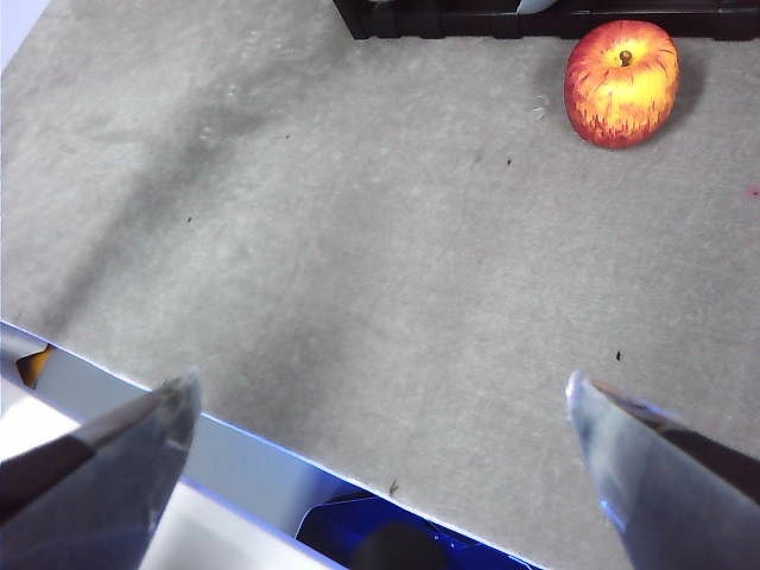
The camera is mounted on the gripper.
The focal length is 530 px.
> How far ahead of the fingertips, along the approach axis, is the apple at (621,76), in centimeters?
23.8
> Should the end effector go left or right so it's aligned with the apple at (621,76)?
right
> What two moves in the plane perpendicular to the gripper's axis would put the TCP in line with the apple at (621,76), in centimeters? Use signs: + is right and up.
14.3, 7.1
